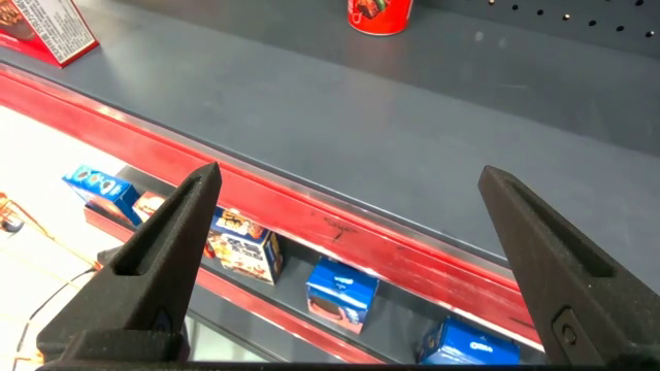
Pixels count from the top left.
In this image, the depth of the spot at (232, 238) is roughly 0.513 metres.
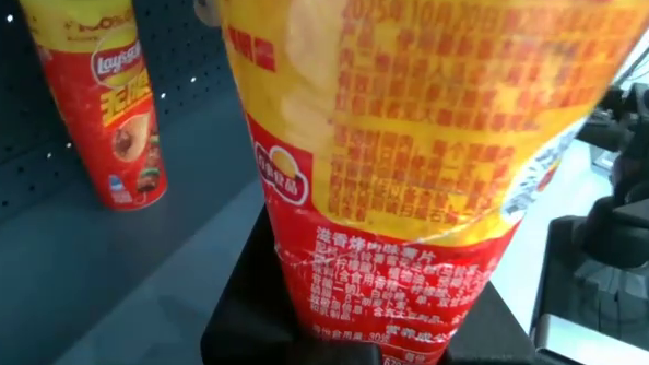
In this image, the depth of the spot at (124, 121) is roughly 0.310 metres.
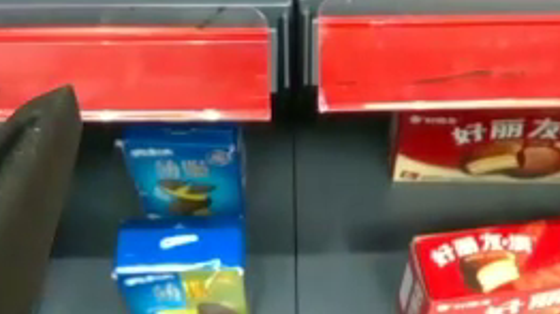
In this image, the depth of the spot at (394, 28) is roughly 0.322 metres.
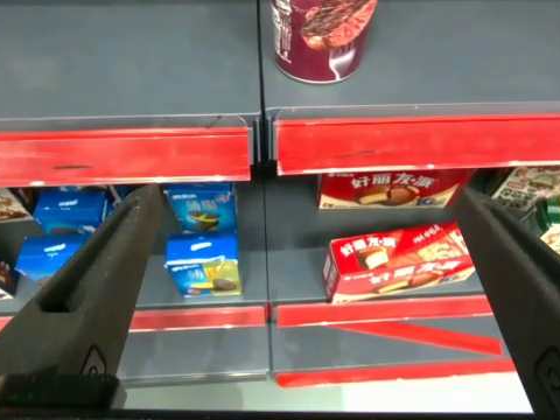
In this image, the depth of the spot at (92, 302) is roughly 0.079 metres.
